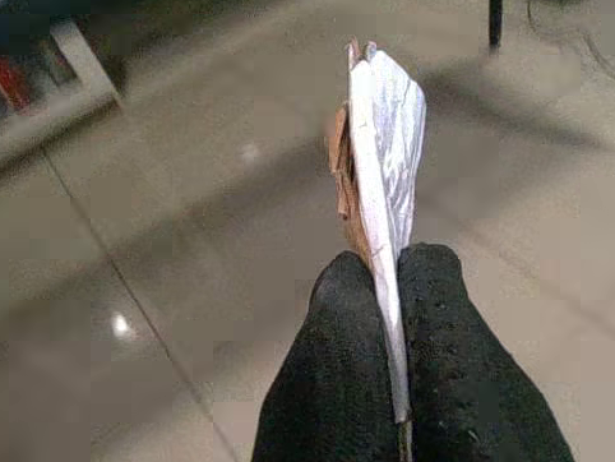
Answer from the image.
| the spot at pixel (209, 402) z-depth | 85 cm |
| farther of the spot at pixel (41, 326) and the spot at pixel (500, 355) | The spot at pixel (41, 326) |
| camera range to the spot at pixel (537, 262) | 86 cm |
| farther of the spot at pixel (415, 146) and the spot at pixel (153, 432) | The spot at pixel (153, 432) |
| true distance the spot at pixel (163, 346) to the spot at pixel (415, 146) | 89 cm |
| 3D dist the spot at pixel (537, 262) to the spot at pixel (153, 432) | 69 cm |
